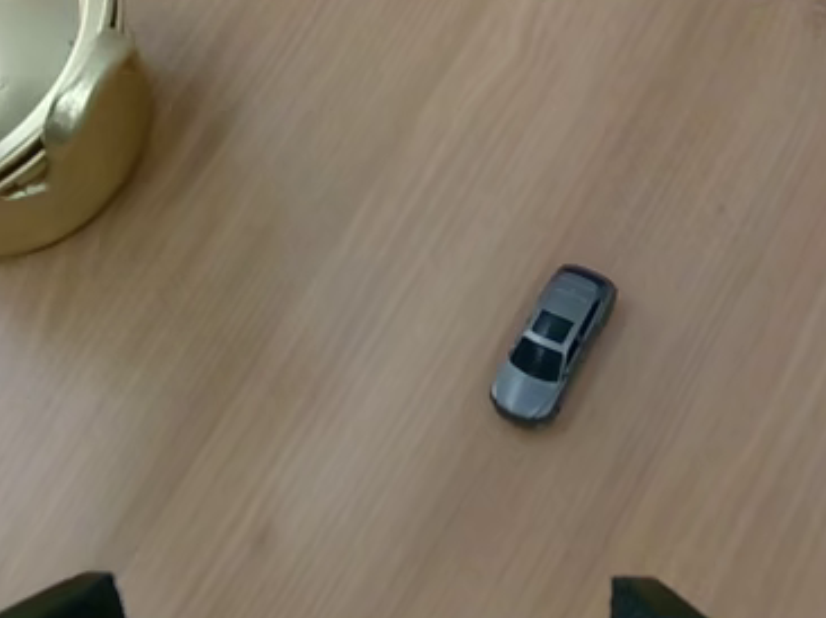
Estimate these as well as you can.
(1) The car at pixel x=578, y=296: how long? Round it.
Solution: 6 centimetres end to end.
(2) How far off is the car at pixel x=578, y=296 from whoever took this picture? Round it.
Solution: About 33 centimetres.
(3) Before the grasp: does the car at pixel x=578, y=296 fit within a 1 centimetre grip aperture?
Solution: No
